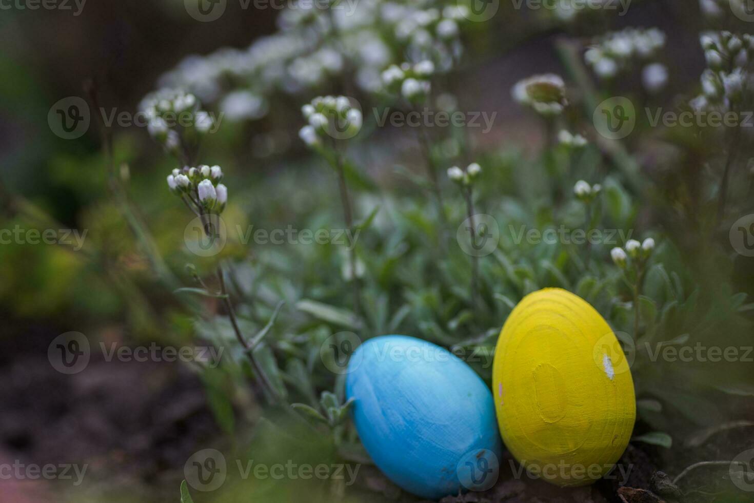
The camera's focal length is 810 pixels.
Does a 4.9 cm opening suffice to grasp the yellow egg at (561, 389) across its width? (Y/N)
Y
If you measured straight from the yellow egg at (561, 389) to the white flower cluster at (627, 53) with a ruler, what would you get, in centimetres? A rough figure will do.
My estimate is 15 cm.
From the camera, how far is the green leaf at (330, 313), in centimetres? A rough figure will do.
The camera is 29 cm from the green leaf at (330, 313).
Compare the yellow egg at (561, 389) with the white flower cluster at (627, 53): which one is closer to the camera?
The yellow egg is nearer the lens.
